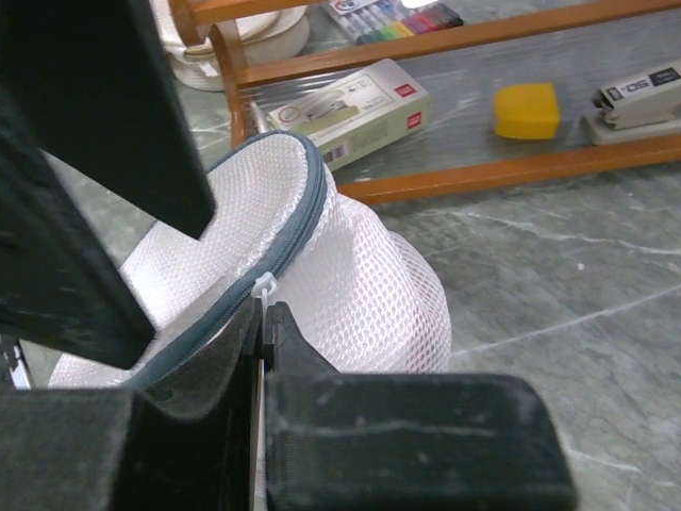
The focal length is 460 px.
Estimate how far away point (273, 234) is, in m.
0.170
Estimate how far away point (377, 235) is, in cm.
19.6
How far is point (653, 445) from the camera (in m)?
0.245
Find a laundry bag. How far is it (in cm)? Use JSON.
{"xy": [275, 32], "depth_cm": 45.5}
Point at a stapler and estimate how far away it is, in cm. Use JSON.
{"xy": [666, 101], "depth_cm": 30.9}
